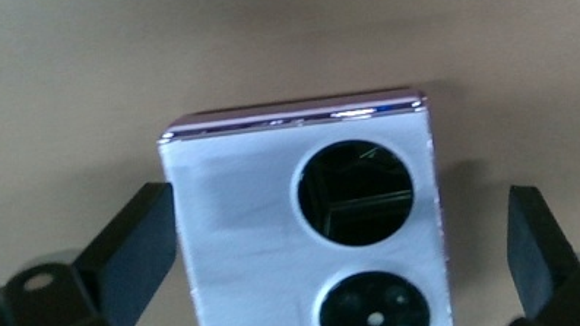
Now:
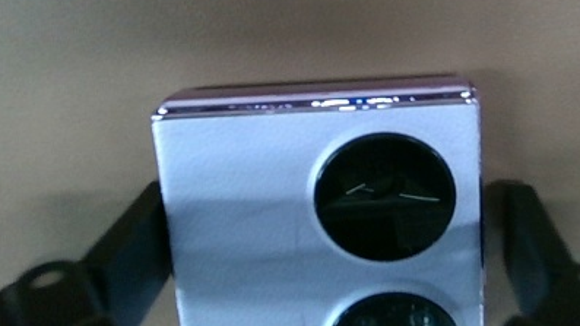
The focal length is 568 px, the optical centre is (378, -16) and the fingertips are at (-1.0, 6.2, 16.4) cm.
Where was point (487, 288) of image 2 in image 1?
[450, 264]
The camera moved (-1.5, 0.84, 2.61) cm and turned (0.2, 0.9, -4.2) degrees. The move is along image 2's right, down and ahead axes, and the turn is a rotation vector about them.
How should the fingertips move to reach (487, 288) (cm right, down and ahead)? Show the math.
Match in image 1: (450, 264)
Lens distortion: small
With the camera's turn undone = (450, 264) rotated by (-0.2, -0.9, 4.2) degrees = (420, 270)
Shift in x = 420 - 487 = -67 px
Pixels from centre = 420 - 378 = 42 px
Depth = (focal length * move right - pixels from centre * move ahead) / shift = (568 * (-1.5) - 42 * 2.61) / (-67) = (-852 - 109.62) / (-67) = -961.62 / (-67) = 14.4 cm
Right of the camera = (x - centre x) * depth / focal length = (487 - 378) * 14.4 / 568 = 2.8 cm
Down from the camera = (y - centre y) * depth / focal length = (288 - (-16)) * 14.4 / 568 = 7.7 cm
From the fingertips = (right, down, depth) - fingertips = (2.8, 7.7, 14.4) - (-1.0, 6.2, 16.4) = (3.8, 1.5, -2.0) cm
Between the fingers? maybe
